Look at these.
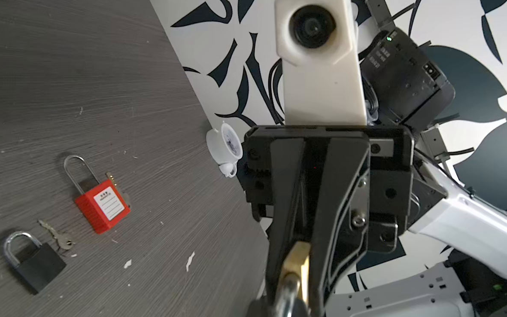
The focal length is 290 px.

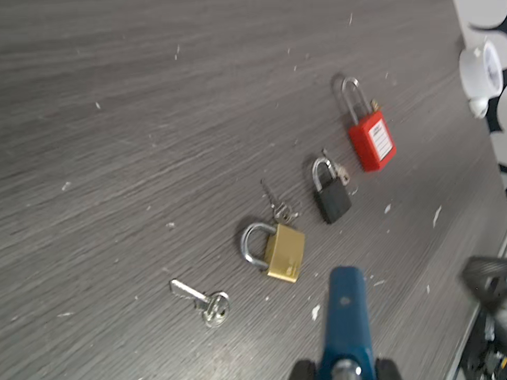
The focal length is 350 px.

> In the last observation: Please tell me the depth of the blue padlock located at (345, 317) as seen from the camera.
Its depth is about 84 millimeters.
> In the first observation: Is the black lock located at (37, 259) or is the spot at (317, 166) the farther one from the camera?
The black lock located at (37, 259) is deeper.
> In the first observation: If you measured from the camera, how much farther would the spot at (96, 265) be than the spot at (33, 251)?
Roughly 52 millimeters.
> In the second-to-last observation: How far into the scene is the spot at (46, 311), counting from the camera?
About 270 millimeters from the camera.
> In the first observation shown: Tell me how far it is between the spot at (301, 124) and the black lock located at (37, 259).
259 millimeters or so.
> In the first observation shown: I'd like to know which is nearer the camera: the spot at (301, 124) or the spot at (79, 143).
Pretty sure it's the spot at (301, 124).
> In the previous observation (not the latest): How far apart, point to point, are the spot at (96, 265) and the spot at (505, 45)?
Around 795 millimeters.
